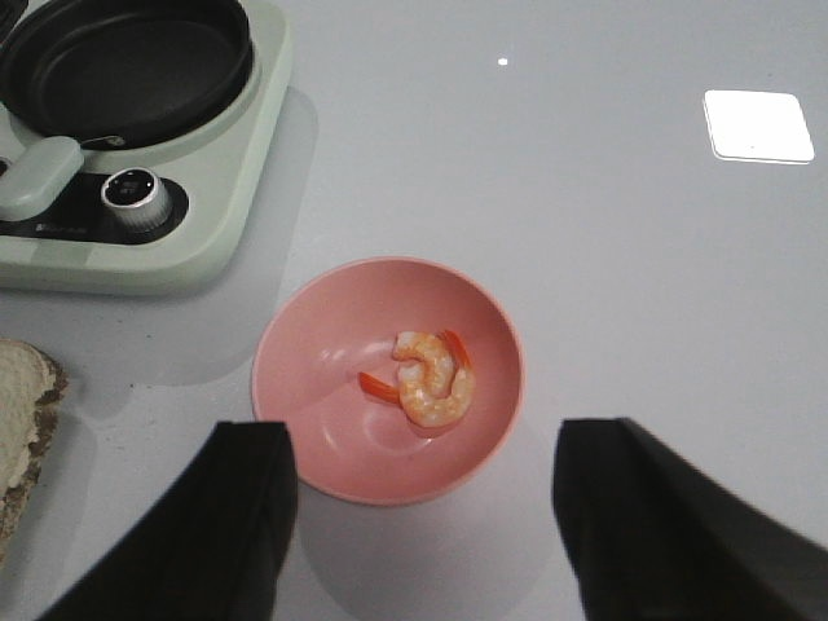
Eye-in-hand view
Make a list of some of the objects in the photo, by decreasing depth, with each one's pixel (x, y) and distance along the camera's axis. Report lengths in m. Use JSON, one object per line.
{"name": "black frying pan", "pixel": [98, 74], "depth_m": 0.444}
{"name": "light green portable stove", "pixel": [110, 192], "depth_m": 0.354}
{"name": "orange shrimp", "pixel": [426, 409], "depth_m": 0.347}
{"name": "pink plate", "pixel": [351, 445], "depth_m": 0.343}

